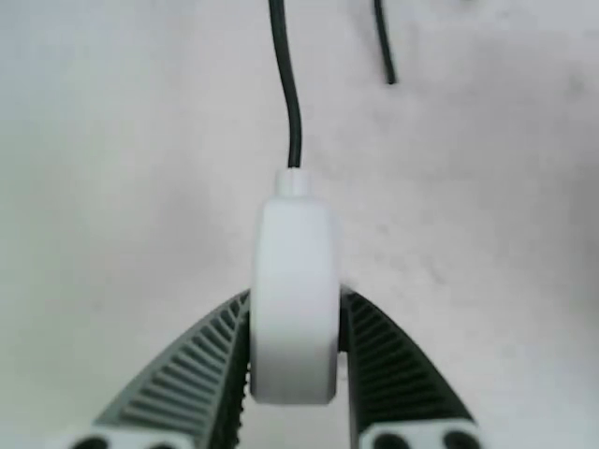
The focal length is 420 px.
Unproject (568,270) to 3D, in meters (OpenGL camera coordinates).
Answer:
(0.135, -0.023, -0.212)

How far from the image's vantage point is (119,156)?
206mm

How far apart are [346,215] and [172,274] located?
99 millimetres

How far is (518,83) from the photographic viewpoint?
0.183 meters

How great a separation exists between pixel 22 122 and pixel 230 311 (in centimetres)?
16.6

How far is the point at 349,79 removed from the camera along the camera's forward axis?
0.613 ft

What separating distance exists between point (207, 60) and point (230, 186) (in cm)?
5.8

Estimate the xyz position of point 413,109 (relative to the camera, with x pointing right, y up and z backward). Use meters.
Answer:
(0.051, 0.052, -0.190)

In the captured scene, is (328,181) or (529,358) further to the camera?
(529,358)

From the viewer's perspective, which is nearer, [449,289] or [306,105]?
[306,105]

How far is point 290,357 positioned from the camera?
0.333ft

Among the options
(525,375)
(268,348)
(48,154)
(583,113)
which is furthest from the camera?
(525,375)

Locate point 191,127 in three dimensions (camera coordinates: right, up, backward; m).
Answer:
(-0.050, 0.046, -0.198)

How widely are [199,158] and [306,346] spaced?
0.128 meters

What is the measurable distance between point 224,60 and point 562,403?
0.259 m

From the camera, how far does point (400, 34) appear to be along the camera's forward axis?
179 millimetres

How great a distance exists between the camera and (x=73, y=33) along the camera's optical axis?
0.616ft

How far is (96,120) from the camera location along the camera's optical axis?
0.659ft

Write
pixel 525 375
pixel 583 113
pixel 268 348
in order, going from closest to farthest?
pixel 268 348 < pixel 583 113 < pixel 525 375

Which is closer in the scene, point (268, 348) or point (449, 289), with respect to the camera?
point (268, 348)

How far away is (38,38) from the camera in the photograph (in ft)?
0.623

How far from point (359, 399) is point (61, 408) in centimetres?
25.7

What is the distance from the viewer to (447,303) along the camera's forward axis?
223 mm
